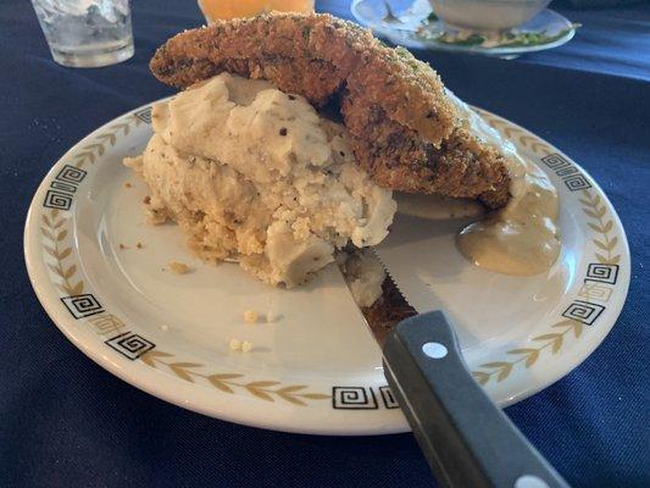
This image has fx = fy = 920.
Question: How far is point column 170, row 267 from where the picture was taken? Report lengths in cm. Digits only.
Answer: 43.2

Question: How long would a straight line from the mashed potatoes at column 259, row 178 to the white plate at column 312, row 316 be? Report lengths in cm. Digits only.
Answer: 7.0

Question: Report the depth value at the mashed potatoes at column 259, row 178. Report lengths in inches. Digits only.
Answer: 16.8

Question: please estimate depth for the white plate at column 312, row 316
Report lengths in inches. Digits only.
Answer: 16.1

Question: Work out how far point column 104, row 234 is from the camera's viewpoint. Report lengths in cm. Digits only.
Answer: 44.7

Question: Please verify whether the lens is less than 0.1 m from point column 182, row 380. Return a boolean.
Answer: False

